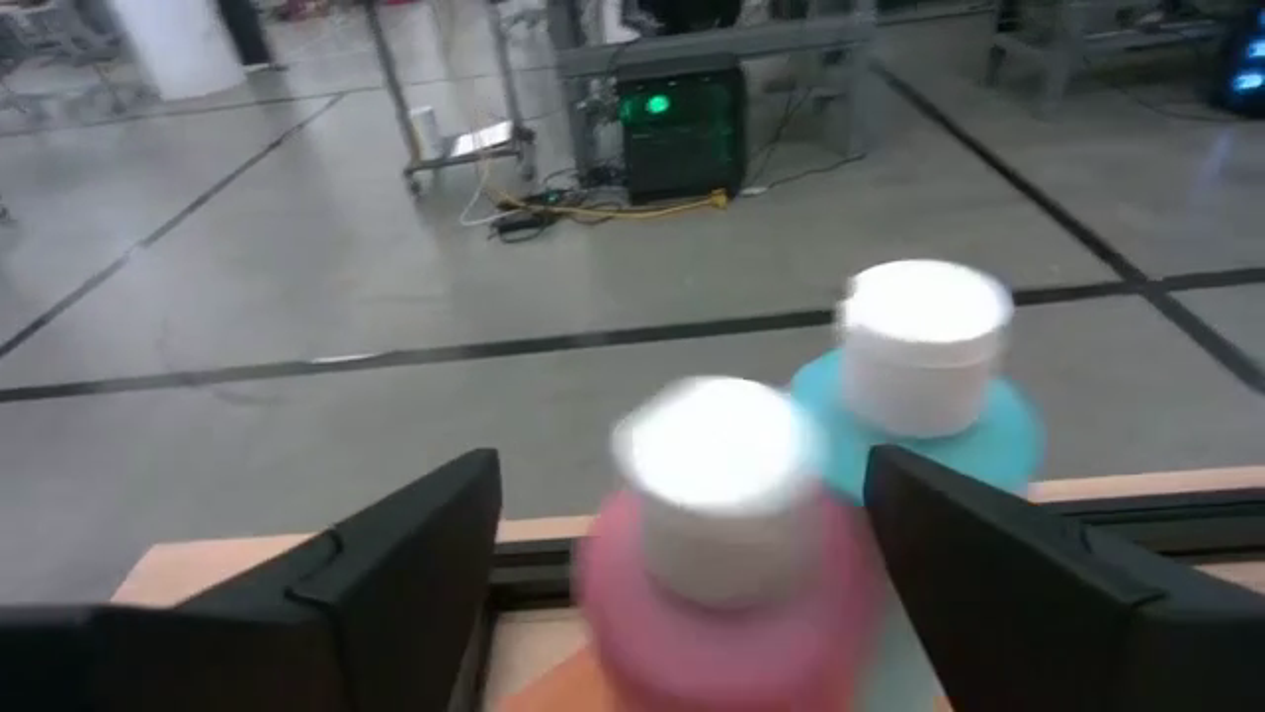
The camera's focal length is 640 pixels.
Prompt: Given the white cap located at (924, 309), is the metal equipment stand located at (467, 147) left or right of it in the image?
(a) right
(b) left
Response: b

Prompt: hey, quick one: if someone slid the metal equipment stand located at (467, 147) over to the white cap located at (924, 309), would it be getting closer to the camera or farther from it?
(a) farther
(b) closer
Response: b

Prompt: Would a 1 cm gap between the fingers be too small for the white cap located at (924, 309)?
(a) Yes
(b) No
Response: a

Prompt: The white cap located at (924, 309) doesn't move. Which direction in the frame, up or down, does the metal equipment stand located at (467, 147) have to travel to reach it?
(a) down
(b) up
Response: a

